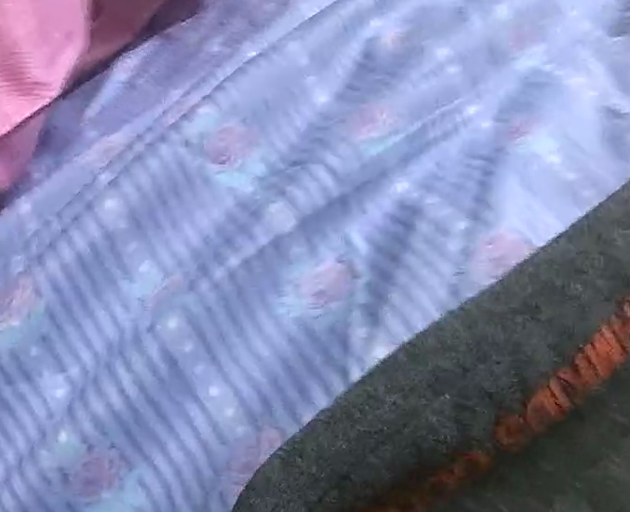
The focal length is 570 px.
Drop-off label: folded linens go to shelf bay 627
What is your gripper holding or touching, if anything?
I can't see my gripper in this view, so I can't tell whether it's holding or touching anything.
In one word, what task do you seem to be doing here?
Bedmaking
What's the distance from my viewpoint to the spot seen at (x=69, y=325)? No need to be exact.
Roughly 19 cm.
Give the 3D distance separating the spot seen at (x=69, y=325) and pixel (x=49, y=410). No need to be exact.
Roughly 3 cm.
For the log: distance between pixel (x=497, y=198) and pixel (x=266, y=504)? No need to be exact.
Roughly 14 cm.
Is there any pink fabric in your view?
Yes, at the upper left.
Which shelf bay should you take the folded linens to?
The folded linens should go to shelf bay 627.
